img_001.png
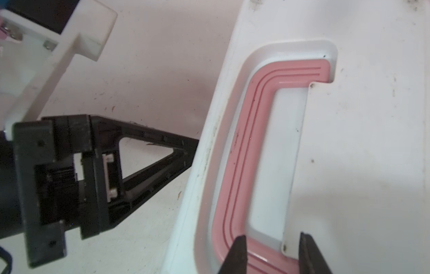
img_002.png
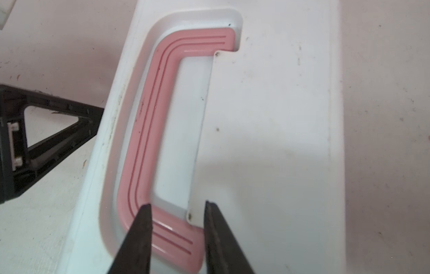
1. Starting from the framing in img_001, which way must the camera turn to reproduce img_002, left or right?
right
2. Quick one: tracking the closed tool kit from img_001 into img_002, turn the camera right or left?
left
